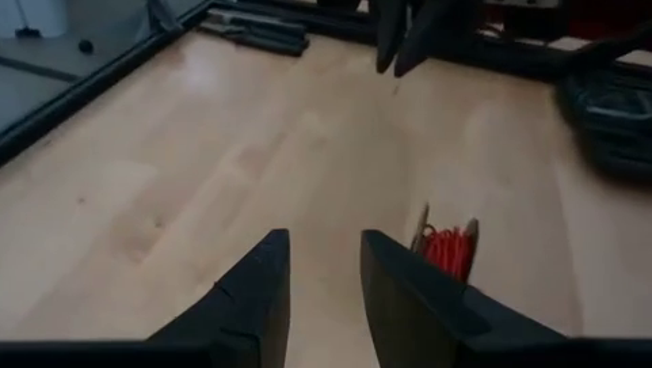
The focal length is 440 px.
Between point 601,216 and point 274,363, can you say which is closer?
point 274,363

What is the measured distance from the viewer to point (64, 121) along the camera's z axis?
413 mm

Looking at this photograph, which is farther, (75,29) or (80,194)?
(75,29)

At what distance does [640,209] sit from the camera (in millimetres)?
413

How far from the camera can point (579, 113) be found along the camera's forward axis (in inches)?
19.60

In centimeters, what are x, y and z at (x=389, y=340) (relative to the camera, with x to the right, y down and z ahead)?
(1.2, 3.0, 8.6)

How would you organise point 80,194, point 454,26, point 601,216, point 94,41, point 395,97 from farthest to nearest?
point 94,41 > point 395,97 > point 601,216 > point 80,194 > point 454,26

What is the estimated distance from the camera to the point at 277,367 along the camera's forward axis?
81 millimetres

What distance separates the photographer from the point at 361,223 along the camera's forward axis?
35.9 cm

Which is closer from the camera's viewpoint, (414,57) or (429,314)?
(429,314)

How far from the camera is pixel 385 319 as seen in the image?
88 mm

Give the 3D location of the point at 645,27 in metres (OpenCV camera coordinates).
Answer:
(0.368, -0.180, 0.533)

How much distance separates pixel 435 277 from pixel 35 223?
0.337 m

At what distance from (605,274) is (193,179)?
334 mm

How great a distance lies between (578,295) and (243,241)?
9.67 inches

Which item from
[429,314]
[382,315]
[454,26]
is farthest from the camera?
[454,26]

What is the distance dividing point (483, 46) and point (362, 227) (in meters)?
0.377

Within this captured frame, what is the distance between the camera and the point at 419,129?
0.472 metres

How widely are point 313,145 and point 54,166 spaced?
0.775ft

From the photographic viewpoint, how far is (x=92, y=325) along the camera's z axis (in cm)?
26.3

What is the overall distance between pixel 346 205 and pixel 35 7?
239.7 centimetres

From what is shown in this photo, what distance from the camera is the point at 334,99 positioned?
50.0 centimetres

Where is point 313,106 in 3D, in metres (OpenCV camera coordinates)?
(-0.014, -0.086, 0.485)
